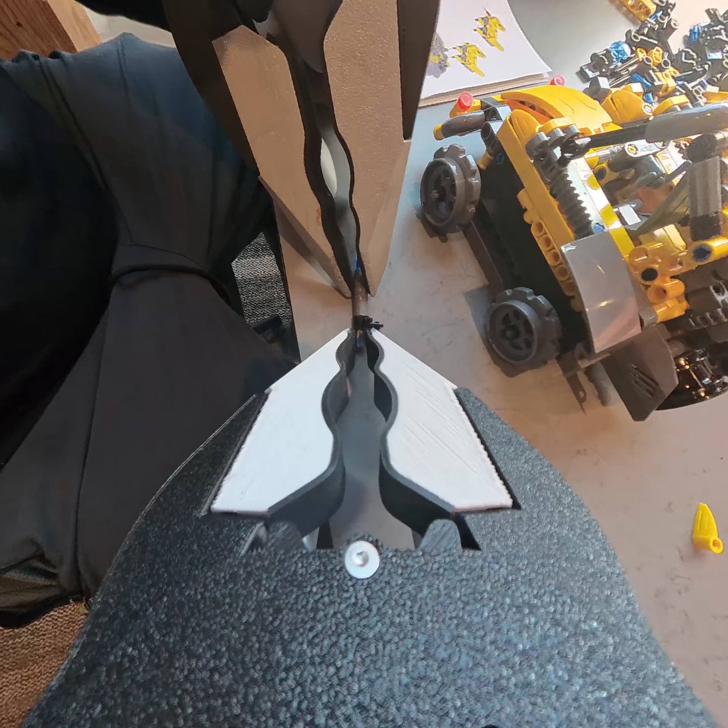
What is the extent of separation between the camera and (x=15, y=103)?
0.194 meters

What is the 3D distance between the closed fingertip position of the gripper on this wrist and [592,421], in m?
0.134

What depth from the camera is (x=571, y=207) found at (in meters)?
0.130

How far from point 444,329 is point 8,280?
243 mm

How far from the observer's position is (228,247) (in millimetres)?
350

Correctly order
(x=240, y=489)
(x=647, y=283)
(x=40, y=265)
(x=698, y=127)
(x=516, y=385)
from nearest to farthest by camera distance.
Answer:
(x=240, y=489) → (x=698, y=127) → (x=647, y=283) → (x=516, y=385) → (x=40, y=265)

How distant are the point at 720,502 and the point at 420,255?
0.215m

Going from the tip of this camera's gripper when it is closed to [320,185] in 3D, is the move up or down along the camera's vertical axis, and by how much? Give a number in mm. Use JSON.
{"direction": "up", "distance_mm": 63}

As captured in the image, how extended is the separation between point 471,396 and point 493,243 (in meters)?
0.105

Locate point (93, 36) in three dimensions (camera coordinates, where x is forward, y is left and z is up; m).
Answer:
(0.747, 0.660, 0.800)

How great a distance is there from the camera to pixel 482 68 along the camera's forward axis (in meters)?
0.209

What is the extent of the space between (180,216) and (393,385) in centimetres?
28.7

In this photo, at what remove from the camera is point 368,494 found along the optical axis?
0.460 ft

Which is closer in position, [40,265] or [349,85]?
[349,85]

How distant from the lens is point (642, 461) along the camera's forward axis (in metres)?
0.167

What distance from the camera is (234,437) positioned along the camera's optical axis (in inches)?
3.13

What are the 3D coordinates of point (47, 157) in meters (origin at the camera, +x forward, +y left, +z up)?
(0.205, 0.213, 0.139)

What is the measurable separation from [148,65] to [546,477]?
451 millimetres

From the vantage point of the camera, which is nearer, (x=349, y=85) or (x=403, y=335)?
(x=349, y=85)

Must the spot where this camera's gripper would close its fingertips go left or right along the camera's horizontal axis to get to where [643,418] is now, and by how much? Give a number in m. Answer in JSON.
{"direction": "right", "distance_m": 0.126}

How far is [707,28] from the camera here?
0.257 meters

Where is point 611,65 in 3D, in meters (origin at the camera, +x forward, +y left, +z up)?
(0.227, -0.184, 0.222)

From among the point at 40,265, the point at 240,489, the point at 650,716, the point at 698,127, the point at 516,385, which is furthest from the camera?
the point at 40,265

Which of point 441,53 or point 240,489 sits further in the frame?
point 441,53

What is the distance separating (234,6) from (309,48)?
0.030 metres

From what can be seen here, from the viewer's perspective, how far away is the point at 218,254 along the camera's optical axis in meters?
0.333

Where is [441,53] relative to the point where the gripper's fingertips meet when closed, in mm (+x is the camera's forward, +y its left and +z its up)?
(54, -53, 196)
